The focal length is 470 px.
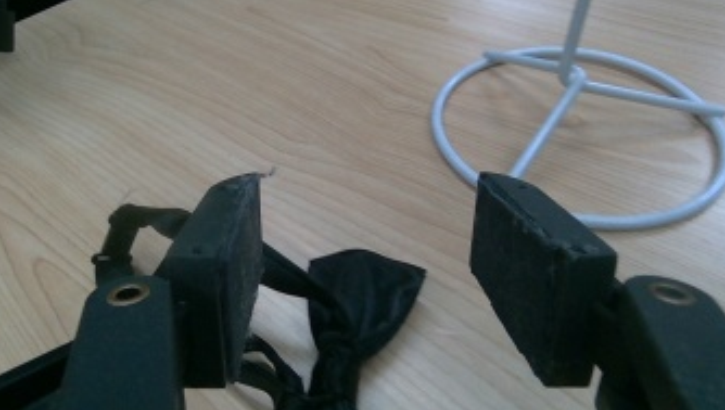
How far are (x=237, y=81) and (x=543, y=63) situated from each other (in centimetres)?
18.2

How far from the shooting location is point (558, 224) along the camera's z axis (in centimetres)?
8.1

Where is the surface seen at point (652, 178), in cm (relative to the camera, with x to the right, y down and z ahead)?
(12.9, -1.2, 21.8)

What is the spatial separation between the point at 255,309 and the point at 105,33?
28.4cm

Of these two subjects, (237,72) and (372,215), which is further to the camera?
(237,72)

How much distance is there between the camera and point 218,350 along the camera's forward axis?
72 millimetres

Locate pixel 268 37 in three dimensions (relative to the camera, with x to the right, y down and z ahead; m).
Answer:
(-0.066, -0.117, 0.322)

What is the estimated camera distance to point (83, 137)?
25.9 cm

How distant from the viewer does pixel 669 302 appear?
0.223ft

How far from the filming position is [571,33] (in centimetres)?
20.9

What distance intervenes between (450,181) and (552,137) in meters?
0.060

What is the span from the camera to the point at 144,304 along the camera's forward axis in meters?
0.063

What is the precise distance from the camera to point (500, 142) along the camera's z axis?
0.783 feet

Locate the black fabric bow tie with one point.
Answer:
[350,302]

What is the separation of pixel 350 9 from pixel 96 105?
187 mm

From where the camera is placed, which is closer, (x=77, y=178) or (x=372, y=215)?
(x=372, y=215)

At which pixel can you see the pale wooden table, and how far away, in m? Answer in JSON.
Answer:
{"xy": [307, 57], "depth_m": 0.301}

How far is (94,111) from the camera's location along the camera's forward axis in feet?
0.906

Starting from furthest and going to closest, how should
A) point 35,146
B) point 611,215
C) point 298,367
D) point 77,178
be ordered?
point 35,146, point 77,178, point 611,215, point 298,367
